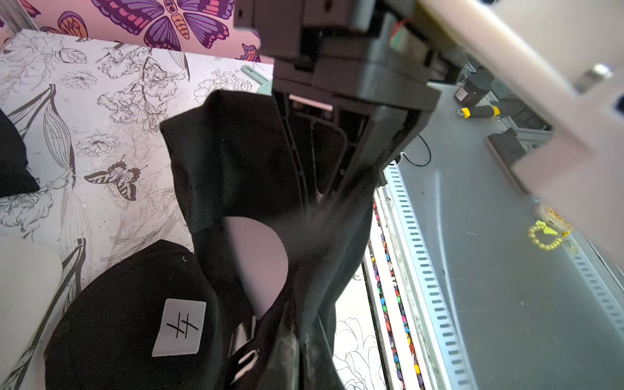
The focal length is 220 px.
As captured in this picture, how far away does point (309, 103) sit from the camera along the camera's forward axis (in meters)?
0.093

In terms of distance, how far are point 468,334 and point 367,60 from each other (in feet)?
1.500

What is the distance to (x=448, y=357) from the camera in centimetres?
33.0

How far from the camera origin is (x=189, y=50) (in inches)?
23.49

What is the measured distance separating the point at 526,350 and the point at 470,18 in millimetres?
523

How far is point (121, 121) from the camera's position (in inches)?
16.68

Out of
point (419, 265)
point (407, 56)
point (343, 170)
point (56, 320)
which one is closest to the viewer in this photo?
point (407, 56)

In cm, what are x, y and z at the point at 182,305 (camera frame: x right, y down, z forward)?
(-13.7, 12.4, 25.2)

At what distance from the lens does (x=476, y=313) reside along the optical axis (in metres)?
0.370

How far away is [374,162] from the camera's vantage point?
0.104 metres

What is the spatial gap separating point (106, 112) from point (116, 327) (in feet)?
1.296

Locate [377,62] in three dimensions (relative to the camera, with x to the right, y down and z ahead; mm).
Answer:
(23, -36, 66)

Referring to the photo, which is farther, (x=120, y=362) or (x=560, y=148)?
(x=120, y=362)

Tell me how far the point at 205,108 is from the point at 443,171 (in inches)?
21.31

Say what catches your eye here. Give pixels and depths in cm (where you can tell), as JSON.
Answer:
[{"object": "held black cap", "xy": [242, 162]}, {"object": "patched black cap", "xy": [111, 320], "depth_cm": 21.9}]

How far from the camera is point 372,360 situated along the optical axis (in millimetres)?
312

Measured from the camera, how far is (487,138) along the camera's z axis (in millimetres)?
601

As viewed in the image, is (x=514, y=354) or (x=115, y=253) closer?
(x=115, y=253)
